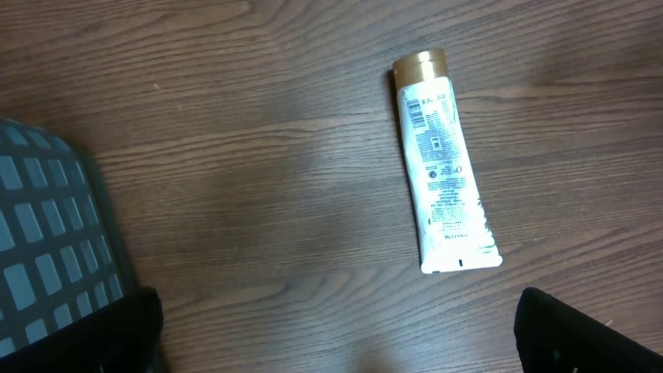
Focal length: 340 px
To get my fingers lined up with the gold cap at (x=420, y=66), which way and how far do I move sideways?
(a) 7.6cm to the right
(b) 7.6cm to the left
a
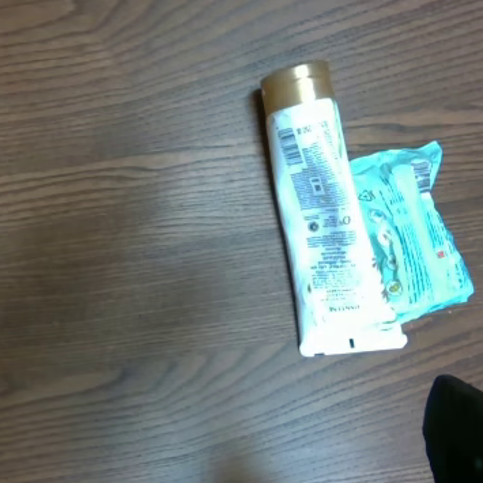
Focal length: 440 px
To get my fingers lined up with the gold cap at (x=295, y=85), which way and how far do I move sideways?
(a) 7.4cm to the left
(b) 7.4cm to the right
b
